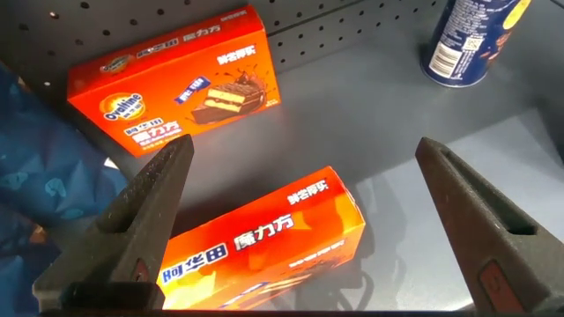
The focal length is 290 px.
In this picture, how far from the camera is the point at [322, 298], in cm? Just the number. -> 23
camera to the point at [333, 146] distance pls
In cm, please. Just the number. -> 29
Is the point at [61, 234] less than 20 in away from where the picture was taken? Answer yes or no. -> yes
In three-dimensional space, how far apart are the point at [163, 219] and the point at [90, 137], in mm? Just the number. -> 245
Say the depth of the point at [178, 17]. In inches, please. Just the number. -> 10
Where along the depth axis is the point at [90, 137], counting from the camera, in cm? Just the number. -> 28
